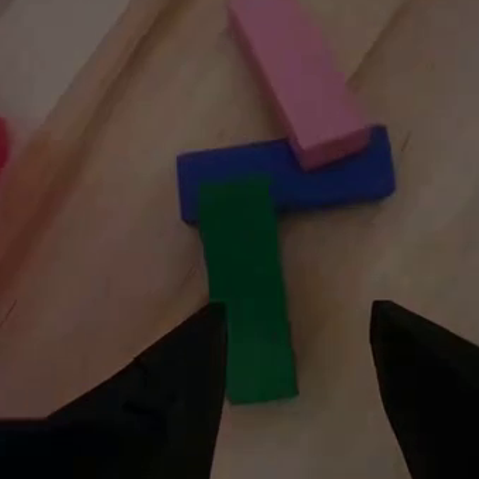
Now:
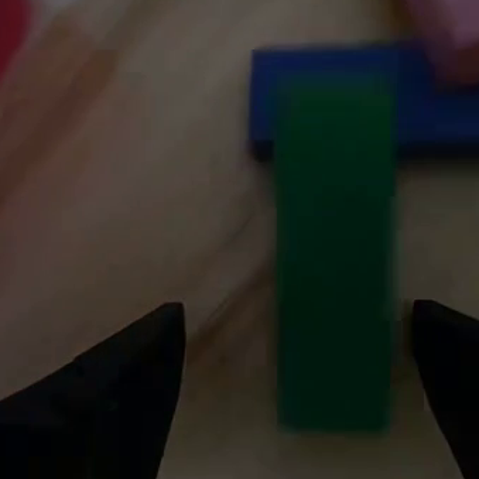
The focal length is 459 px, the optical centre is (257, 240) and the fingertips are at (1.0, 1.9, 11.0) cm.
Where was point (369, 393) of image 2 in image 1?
[278, 373]
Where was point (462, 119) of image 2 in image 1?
[317, 188]
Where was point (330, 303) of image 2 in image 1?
[247, 319]
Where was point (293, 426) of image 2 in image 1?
[237, 401]
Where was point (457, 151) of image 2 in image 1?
[317, 207]
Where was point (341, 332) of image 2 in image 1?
[257, 337]
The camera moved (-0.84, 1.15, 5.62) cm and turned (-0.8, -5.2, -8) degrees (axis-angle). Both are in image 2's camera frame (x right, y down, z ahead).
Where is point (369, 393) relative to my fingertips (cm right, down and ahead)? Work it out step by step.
Same point in image 1: (278, 373)
Lens distortion: small
Corrected for the turn = (278, 373) rotated by (0.8, 5.2, 8) degrees = (301, 371)
Shift in x = 301 − 369 = -68 px
Pixels from centre = 301 − 257 = 44 px
Depth = (focal length × move right − pixels from centre × move ahead) / shift = (459 × (-0.84) − 44 × 5.62) / (-68) = (-385.56 − 247.28) / (-68) = -632.84 / (-68) = 9.3 cm
Right of the camera = (x − centre x) × depth / focal length = (369 − 257) × 9.3 / 459 = 2.3 cm
Down from the camera = (y − centre y) × depth / focal length = (393 − 240) × 9.3 / 459 = 3.1 cm
Offset = (right, down, depth) − fingertips = (2.3, 3.1, 9.3) − (1.0, 1.9, 11.0) = (1.3, 1.2, -1.7) cm
Between the fingers? yes
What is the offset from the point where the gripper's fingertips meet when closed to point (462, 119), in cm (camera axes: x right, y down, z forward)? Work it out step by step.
Same point in image 1: (317, 188)
Lens distortion: small
Corrected for the turn = (317, 188) rotated by (0.8, 5.2, 8) degrees = (367, 193)
Shift in x = 367 − 462 = -95 px
Pixels from centre = 367 − 257 = 110 px
Depth = (focal length × move right − pixels from centre × move ahead) / shift = (459 × (-0.84) − 110 × 5.62) / (-95) = (-385.56 − 618.2) / (-95) = -1003.76 / (-95) = 10.6 cm
Right of the camera = (x − centre x) × depth / focal length = (462 − 257) × 10.6 / 459 = 4.7 cm
Down from the camera = (y − centre y) × depth / focal length = (119 − 240) × 10.6 / 459 = -2.8 cm
Offset = (right, down, depth) − fingertips = (4.7, -2.8, 10.6) − (1.0, 1.9, 11.0) = (3.7, -4.7, -0.4) cm
Between the fingers? no
